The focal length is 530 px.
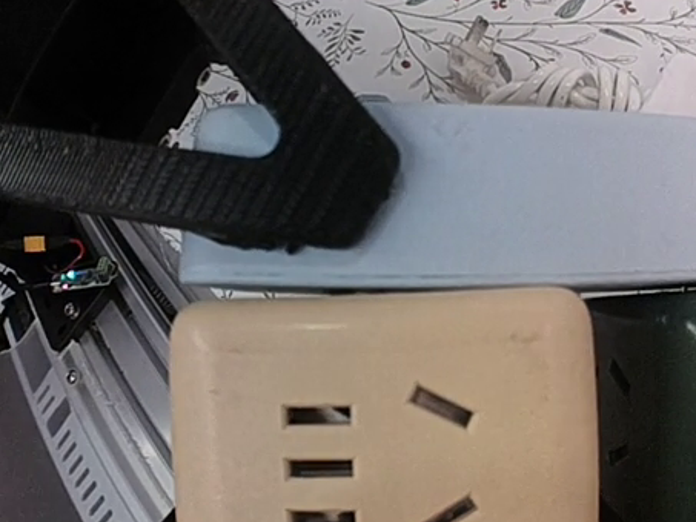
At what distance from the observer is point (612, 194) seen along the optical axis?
0.217 feet

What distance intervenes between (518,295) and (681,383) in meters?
0.032

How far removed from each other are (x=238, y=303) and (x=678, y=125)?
68mm

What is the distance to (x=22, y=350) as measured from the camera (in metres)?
0.357

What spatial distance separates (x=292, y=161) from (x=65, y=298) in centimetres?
34.8

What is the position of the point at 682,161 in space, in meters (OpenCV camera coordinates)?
(0.050, -0.014, 0.066)

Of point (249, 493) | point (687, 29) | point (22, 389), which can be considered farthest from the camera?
point (22, 389)

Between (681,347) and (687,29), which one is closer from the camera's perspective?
(681,347)

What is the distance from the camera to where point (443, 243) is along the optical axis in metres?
0.067

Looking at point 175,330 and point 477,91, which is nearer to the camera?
point 175,330

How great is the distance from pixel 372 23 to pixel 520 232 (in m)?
0.333

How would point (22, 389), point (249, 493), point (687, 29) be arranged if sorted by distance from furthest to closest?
point (22, 389) → point (687, 29) → point (249, 493)

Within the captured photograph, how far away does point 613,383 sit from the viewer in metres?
0.081

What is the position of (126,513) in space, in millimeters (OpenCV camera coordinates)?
(-131, 149, 267)

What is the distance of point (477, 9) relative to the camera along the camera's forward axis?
12.64 inches

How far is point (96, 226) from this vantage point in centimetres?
36.9

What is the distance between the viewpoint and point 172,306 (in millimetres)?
315

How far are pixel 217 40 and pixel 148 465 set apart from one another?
277mm

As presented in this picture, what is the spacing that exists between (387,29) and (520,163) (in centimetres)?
31.4

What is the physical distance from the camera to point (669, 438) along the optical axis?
6.6cm

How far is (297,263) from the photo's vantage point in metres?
0.068

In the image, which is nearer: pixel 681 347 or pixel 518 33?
pixel 681 347

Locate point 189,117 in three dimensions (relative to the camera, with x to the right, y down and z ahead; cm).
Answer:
(-12.4, -10.9, 38.3)
